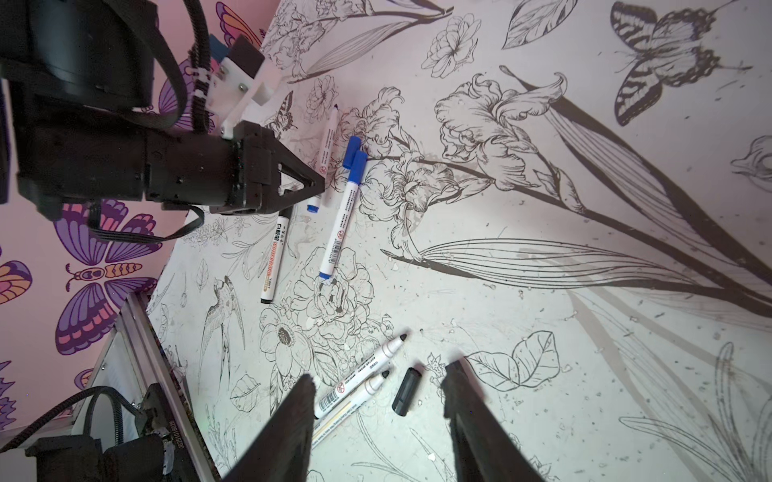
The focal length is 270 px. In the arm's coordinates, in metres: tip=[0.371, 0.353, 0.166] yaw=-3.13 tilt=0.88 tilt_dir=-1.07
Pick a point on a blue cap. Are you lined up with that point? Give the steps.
Blue cap: pixel (355, 141)
Where the gripper would land if it went straight down: (468, 348)
Offset right in the picture ≈ -0.102 m
Offset up in the picture ≈ 0.203 m
Picture right, in the arm's axes = (cos(yaw), sin(yaw)) = (cos(-3.13), sin(-3.13)) = (-1.000, -0.012)
Picture up, in the arm's axes = (-sin(yaw), cos(yaw)) = (0.012, -1.000)
Move = offset right * picture right + offset up * picture up = -0.102 * (-1.000, -0.012) + 0.203 * (0.012, -1.000) = (0.104, -0.202) m
Target = tip + move = (0.371, 0.353) + (0.104, -0.202) = (0.475, 0.151) m
Distance to move = sqrt(0.104^2 + (-0.202)^2) = 0.227 m
Lined up (within 0.02 m)? 0.227 >= 0.02, so no
